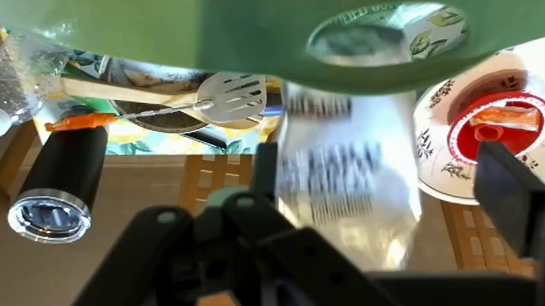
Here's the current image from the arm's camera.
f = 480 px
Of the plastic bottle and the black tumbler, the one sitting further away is the black tumbler.
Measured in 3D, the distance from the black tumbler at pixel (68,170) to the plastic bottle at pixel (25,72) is 0.156 m.
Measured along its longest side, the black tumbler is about 0.146 m.
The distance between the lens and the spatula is 0.605 m.
